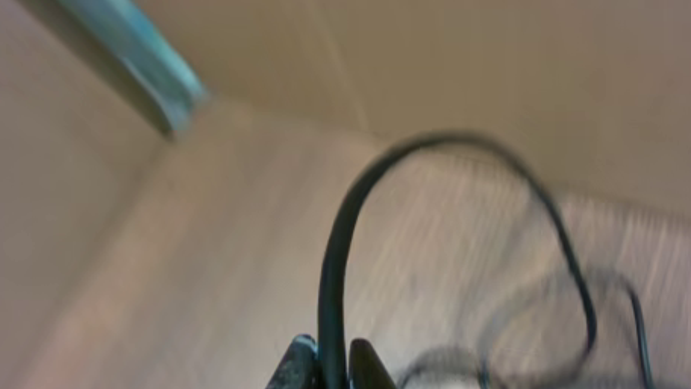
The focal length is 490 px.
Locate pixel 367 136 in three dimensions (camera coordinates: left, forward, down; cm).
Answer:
(-2.1, 46.7, -5.5)

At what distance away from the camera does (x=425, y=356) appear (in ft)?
1.247

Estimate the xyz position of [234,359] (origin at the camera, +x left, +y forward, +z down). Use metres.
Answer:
(0.095, 0.420, 0.140)

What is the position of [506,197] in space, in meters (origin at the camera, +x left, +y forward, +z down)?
(-0.137, 0.417, 0.002)

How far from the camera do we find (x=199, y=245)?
48.0 cm

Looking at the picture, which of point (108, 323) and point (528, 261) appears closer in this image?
point (528, 261)

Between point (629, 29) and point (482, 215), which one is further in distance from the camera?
point (482, 215)

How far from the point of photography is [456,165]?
0.439 metres

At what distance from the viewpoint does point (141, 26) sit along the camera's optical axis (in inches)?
18.63

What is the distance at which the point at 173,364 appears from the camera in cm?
43.4

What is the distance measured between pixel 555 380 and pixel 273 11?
0.332 meters

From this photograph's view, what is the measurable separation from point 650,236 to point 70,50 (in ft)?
1.647

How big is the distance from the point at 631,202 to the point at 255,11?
313mm

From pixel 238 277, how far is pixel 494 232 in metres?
0.230

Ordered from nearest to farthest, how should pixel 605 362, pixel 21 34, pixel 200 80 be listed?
pixel 605 362
pixel 21 34
pixel 200 80

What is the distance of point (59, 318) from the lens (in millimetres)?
485

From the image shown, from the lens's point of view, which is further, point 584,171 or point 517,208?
point 517,208

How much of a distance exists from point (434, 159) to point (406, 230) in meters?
0.072

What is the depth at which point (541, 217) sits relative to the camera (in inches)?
15.84

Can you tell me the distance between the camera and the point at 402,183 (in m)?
0.450

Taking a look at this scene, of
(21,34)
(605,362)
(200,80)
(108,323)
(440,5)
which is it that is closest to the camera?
(440,5)

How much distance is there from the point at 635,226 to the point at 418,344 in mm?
190

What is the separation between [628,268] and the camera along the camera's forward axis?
36.8cm
